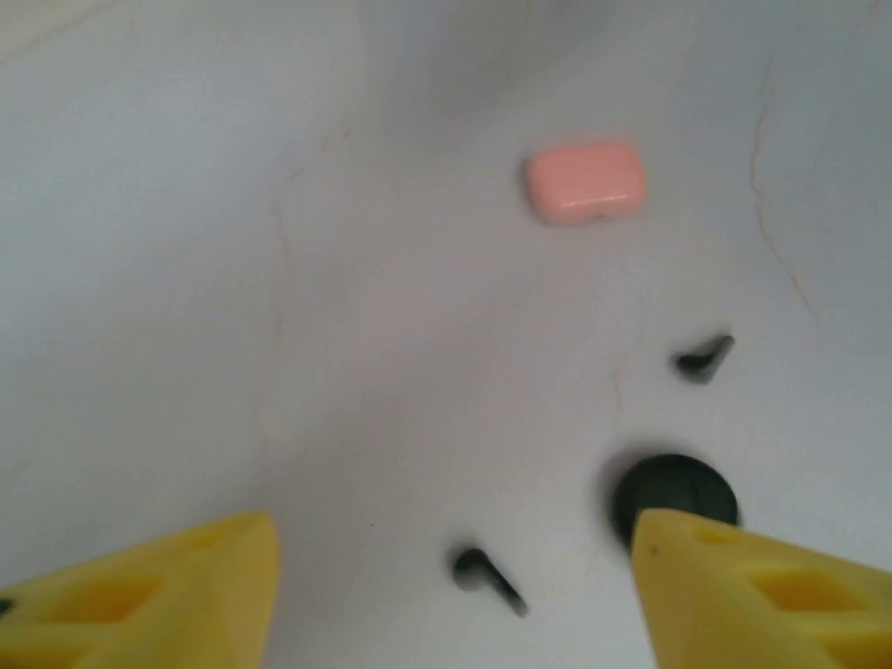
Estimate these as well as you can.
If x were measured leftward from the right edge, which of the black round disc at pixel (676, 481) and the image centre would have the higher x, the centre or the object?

The centre

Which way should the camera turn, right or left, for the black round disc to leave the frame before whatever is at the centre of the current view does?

Left

